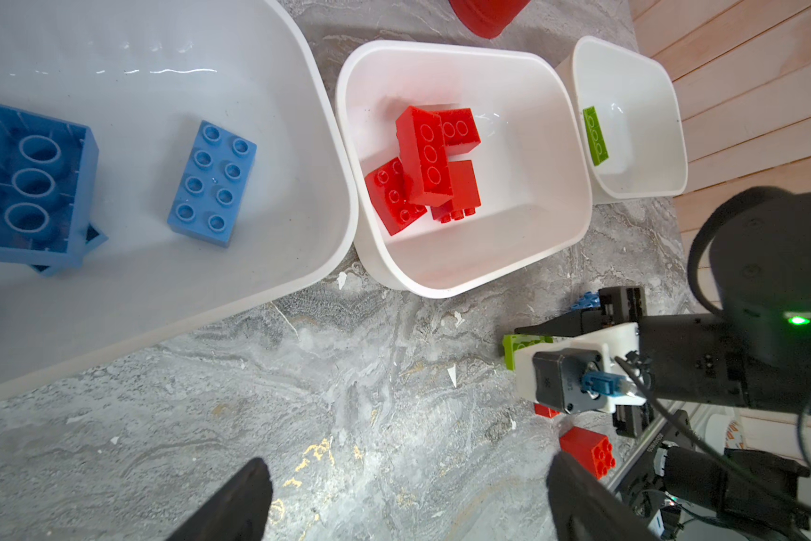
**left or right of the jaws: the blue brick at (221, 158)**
left

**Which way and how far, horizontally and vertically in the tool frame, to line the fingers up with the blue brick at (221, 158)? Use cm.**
11 left / 7 up

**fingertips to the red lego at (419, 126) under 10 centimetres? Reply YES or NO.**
NO

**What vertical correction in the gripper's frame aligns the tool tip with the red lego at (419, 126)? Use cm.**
8 up

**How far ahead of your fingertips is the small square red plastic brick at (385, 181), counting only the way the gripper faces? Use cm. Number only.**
19

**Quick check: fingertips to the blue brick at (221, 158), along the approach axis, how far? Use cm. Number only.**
14

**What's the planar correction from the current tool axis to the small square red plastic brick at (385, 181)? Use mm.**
18 left / 48 up

